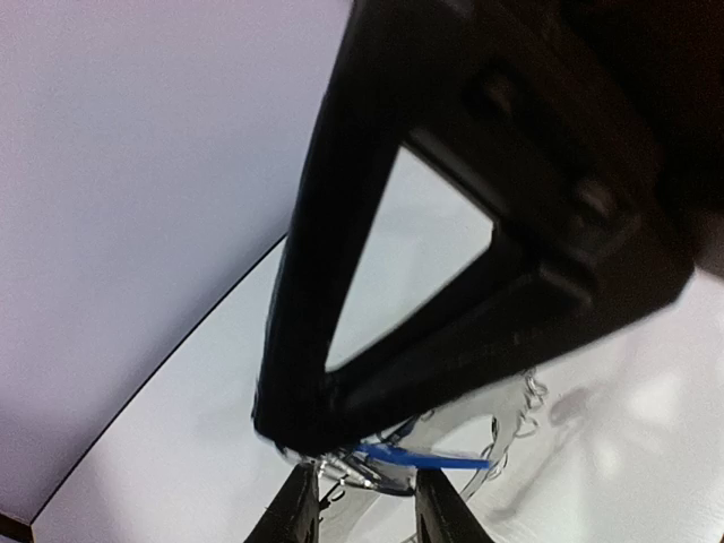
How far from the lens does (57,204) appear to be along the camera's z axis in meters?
0.424

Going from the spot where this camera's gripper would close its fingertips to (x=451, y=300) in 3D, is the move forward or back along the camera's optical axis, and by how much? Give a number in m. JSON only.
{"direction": "back", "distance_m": 0.023}

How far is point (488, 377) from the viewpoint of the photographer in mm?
63

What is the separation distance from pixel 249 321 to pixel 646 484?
0.524m

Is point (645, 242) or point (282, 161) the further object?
point (282, 161)

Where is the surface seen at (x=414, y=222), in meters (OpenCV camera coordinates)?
(0.089, -0.073, 0.552)

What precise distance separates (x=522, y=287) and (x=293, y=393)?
0.043 m

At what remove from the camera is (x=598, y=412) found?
0.911 feet

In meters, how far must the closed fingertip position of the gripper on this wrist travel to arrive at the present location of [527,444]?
0.266

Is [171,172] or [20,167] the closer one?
[20,167]

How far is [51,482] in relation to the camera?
0.488m

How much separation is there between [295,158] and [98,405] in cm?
55.7

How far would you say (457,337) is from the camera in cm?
6.6

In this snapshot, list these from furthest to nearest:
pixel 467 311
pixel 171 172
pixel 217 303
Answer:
1. pixel 217 303
2. pixel 171 172
3. pixel 467 311

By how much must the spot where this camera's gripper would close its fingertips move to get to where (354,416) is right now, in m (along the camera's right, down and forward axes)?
(-0.002, -0.027, -0.023)

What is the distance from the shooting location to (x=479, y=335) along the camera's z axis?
0.208 feet

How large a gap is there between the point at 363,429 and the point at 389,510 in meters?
0.294

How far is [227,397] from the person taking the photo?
0.472 meters

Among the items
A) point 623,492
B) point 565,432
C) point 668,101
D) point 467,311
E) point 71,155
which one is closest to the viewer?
point 668,101

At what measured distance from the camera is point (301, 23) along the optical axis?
0.583m

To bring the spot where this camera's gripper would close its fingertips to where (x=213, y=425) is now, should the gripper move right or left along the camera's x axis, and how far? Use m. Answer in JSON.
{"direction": "left", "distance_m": 0.180}

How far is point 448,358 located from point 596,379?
32.3 centimetres

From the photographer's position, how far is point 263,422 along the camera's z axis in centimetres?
6.9

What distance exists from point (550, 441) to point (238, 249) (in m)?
0.549

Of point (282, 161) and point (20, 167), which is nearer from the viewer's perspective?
point (20, 167)

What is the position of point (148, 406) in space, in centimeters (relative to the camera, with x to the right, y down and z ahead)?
(-31.5, 20.6, 52.0)

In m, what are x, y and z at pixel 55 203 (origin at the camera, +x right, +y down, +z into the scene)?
(-0.410, -0.096, 0.422)
